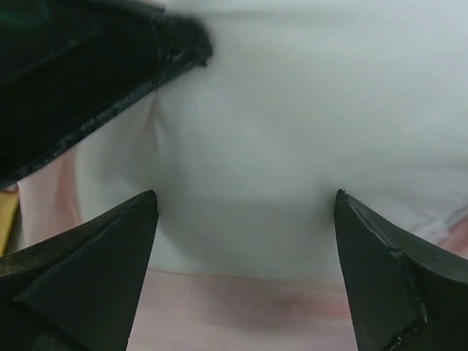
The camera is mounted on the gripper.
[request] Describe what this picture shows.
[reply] A blurry close-up shows dark gripper fingers in front of a smooth, soft-looking white material, with a pink surface below it.
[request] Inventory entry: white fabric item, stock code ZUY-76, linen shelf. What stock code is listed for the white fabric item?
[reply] ZUY-76
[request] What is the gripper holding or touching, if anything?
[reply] Nothing clearly held; its fingers are apart
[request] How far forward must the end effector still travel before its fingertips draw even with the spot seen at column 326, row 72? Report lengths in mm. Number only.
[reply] 33
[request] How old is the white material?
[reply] Can't tell from the photo
